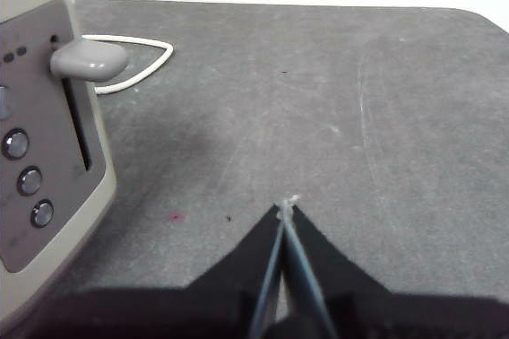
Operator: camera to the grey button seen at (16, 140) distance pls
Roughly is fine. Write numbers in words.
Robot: Eighteen centimetres
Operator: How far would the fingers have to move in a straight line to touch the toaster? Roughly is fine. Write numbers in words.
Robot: Fourteen centimetres
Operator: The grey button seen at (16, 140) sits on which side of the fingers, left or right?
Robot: Left
